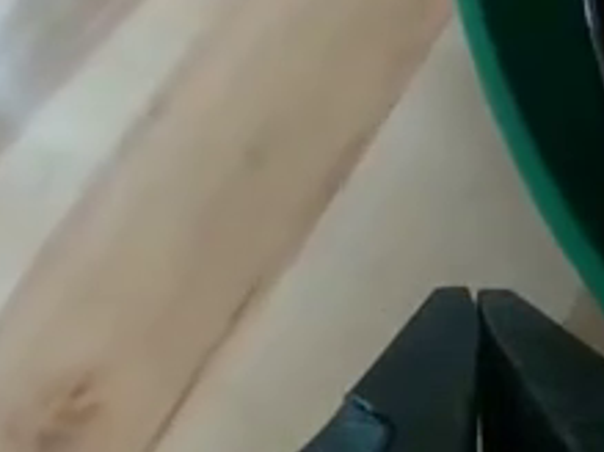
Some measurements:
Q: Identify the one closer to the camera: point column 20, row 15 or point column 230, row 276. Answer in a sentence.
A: The nearer to the camera, of point column 20, row 15 and point column 230, row 276, is point column 230, row 276.
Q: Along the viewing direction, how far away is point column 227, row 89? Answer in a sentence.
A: The distance between the lens and point column 227, row 89 is 6.6 in.
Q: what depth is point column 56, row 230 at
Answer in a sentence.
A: Judging by eye, point column 56, row 230 is 6.6 in from the camera.
